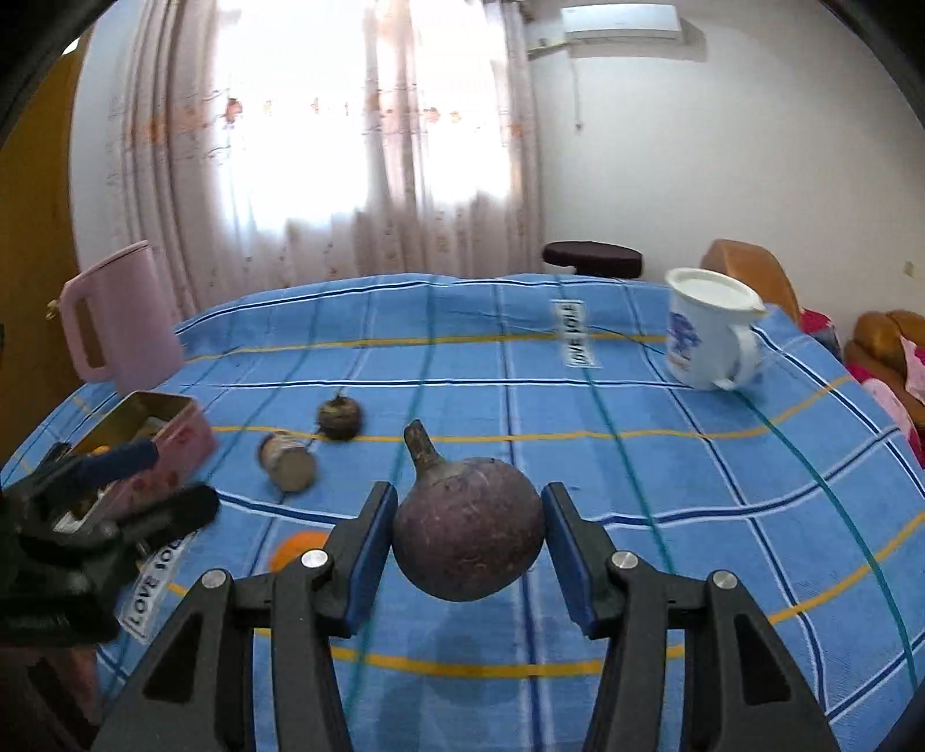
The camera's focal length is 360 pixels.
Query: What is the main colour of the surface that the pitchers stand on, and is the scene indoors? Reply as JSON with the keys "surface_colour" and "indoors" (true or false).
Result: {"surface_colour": "blue", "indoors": true}
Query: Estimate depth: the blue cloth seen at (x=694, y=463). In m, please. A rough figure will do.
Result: 0.21 metres
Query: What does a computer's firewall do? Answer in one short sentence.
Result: A firewall filters network traffic to block unwanted connections.
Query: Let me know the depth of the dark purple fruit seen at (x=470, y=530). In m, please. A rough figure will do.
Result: 0.09 metres
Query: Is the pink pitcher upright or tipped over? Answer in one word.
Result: Upright
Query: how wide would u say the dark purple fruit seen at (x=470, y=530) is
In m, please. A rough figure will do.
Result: 0.04 metres
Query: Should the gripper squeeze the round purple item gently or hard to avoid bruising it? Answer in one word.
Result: Gently
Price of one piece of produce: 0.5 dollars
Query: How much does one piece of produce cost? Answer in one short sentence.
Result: One piece of produce costs 0.5 dollars.
